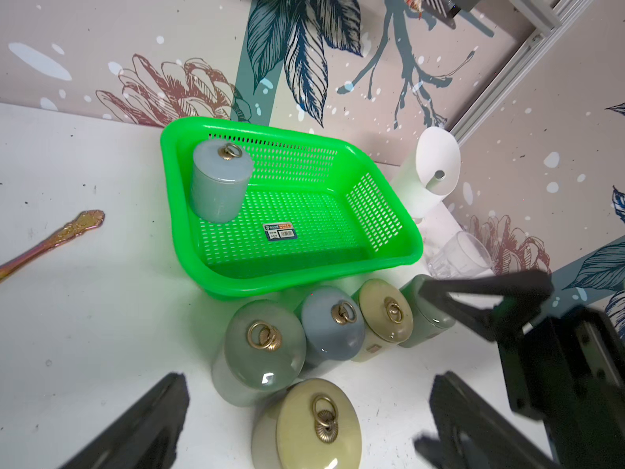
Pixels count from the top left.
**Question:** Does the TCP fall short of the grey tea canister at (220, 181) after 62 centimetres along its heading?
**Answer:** nope

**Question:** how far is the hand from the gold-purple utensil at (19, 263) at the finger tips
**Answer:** The gold-purple utensil at (19, 263) is 35.4 centimetres away.

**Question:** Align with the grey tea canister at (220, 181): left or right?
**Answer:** That's left.

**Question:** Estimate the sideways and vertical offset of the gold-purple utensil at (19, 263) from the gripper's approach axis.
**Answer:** The gripper should go 30.3 centimetres to the left and 6.4 centimetres down.

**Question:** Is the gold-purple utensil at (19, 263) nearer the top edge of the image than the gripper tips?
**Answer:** Yep.

